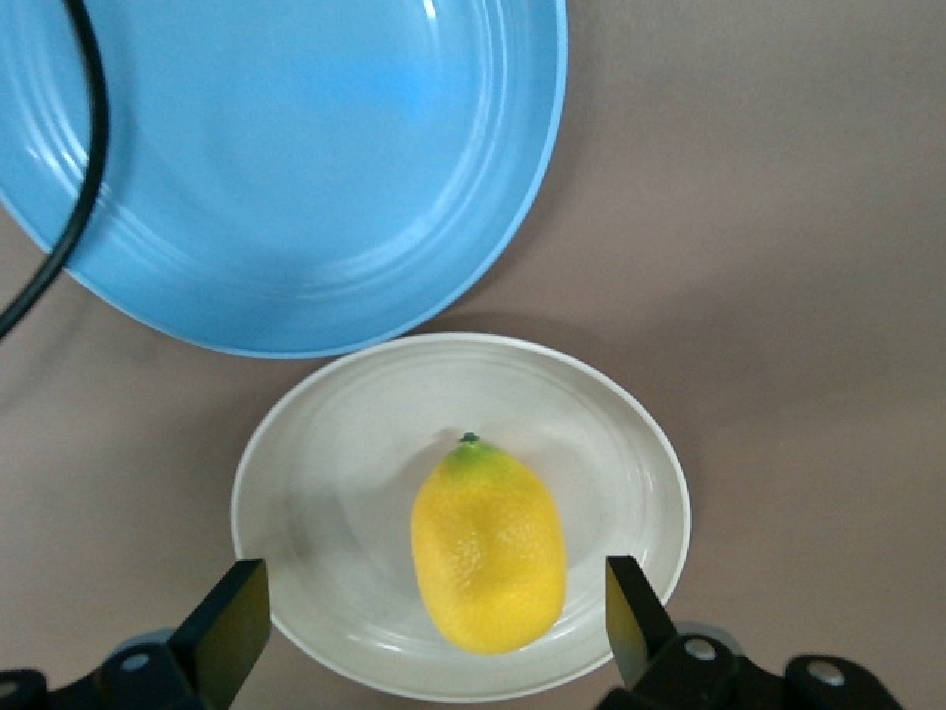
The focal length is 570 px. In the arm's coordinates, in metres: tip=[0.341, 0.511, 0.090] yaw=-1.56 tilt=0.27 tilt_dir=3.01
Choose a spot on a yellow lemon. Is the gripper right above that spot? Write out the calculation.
Yellow lemon: pixel (488, 548)
Spot straight below the gripper: (452, 450)
Error right in the image ≈ 0.014 m
Error up in the image ≈ -0.022 m
Image right, in the arm's axes = (cos(yaw), sin(yaw)) = (cos(-1.56), sin(-1.56)) = (0.011, -1.000)
Image up, in the arm's axes = (-sin(yaw), cos(yaw)) = (1.000, 0.011)
Move = error right · image right + error up · image up = 0.014 · (0.011, -1.000) + (-0.022) · (1.000, 0.011) = (-0.022, -0.014) m
New position = tip + move = (0.341, 0.511) + (-0.022, -0.014) = (0.319, 0.497) m
Distance to move = √((-0.022)² + (-0.014)²) = 0.026 m
Lined up (within 0.02 m)? 0.026 ≥ 0.02, so no
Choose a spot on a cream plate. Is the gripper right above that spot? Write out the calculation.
Cream plate: pixel (324, 487)
Spot straight below the gripper: (452, 450)
Error right in the image ≈ -0.059 m
Error up in the image ≈ -0.030 m
Image right, in the arm's axes = (cos(yaw), sin(yaw)) = (cos(-1.56), sin(-1.56)) = (0.011, -1.000)
Image up, in the arm's axes = (-sin(yaw), cos(yaw)) = (1.000, 0.011)
Move = error right · image right + error up · image up = -0.059 · (0.011, -1.000) + (-0.030) · (1.000, 0.011) = (-0.031, 0.059) m
New position = tip + move = (0.341, 0.511) + (-0.031, 0.059) = (0.310, 0.570) m
Distance to move = √((-0.031)² + 0.059²) = 0.067 m
Lined up (within 0.02 m)? 0.067 ≥ 0.02, so no
